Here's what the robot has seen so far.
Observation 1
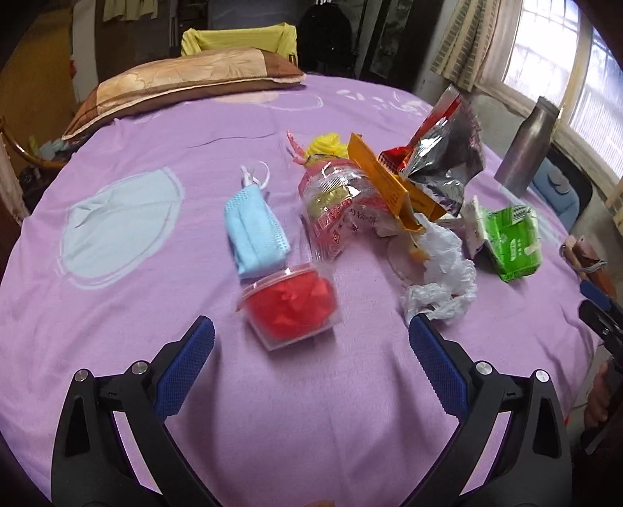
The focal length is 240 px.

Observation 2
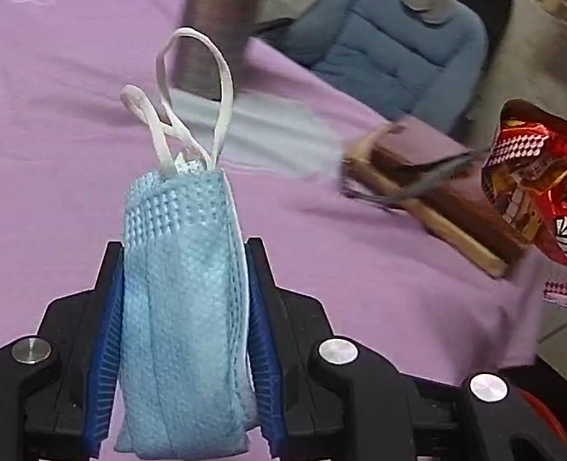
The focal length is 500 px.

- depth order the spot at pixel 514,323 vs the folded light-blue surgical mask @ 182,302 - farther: the spot at pixel 514,323
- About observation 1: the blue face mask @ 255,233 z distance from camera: 146 mm
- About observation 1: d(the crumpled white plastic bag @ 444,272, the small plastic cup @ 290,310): 96 mm
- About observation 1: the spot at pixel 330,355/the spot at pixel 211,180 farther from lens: the spot at pixel 211,180
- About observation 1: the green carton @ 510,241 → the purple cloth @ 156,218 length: 352 mm
